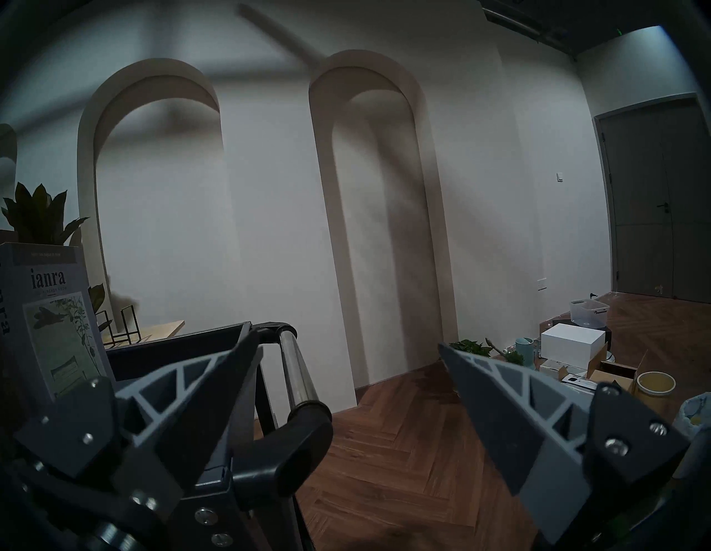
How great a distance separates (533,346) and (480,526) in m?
1.177

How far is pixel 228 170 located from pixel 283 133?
1.170 feet

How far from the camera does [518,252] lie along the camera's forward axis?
6.499 feet

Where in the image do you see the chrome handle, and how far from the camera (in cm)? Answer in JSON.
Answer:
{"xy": [295, 365], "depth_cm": 28.9}

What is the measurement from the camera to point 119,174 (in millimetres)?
1325

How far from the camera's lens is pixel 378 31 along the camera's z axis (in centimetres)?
156.4

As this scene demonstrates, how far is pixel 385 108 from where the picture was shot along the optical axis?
180.4 centimetres

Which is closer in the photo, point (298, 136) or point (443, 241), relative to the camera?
point (298, 136)

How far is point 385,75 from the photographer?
1759 mm

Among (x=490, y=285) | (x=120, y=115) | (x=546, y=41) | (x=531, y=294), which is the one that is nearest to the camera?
(x=120, y=115)

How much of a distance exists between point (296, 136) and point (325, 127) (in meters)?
0.335

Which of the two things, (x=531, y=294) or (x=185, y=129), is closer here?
(x=185, y=129)

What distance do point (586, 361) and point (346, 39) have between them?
229.1 cm

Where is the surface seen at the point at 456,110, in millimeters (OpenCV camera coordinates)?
(738, -1149, 1765)

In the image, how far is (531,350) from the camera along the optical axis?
1.582 meters

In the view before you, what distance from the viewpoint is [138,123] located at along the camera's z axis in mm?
1334

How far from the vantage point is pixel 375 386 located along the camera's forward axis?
1.824 m

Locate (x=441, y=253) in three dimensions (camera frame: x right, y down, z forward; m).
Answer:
(0.623, -0.140, 1.853)
